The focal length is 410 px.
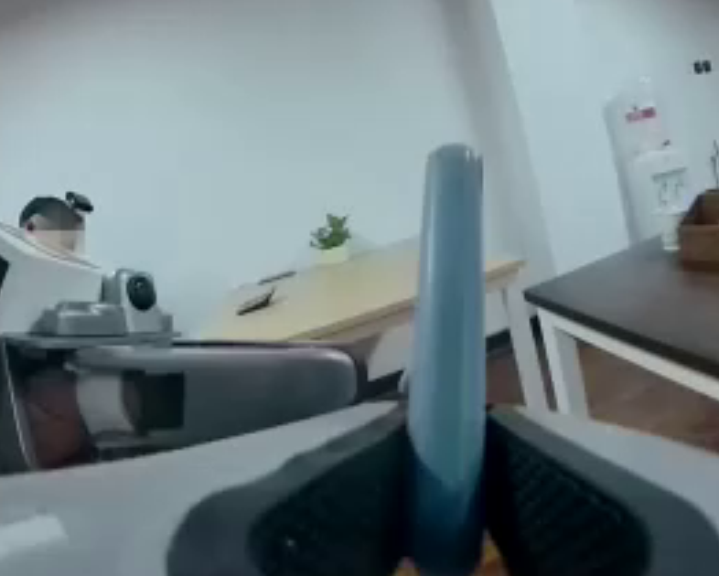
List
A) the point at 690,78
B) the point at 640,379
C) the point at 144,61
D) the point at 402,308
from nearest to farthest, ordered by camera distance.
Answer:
the point at 402,308 < the point at 640,379 < the point at 144,61 < the point at 690,78

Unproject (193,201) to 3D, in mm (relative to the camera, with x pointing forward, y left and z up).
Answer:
(1935, 795, 387)

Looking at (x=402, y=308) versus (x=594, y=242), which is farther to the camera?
(x=594, y=242)

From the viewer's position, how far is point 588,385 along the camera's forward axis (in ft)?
5.410

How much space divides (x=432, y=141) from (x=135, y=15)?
1632 millimetres

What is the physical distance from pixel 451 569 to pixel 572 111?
221.4 centimetres

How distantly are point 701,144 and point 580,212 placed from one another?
1379 mm

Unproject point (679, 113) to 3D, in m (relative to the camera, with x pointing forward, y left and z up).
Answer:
(2.095, -2.130, 1.122)

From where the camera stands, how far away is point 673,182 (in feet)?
6.079

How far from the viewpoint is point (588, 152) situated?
6.049 feet

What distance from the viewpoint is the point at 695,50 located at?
201.3 centimetres

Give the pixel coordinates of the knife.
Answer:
(451, 336)

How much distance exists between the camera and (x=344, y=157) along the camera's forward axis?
1967mm

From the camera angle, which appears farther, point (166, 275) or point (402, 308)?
point (166, 275)

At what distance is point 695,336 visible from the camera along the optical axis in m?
0.457

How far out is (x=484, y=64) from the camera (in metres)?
1.919

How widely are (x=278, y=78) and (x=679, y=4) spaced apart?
9.228 ft

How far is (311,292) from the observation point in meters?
1.483
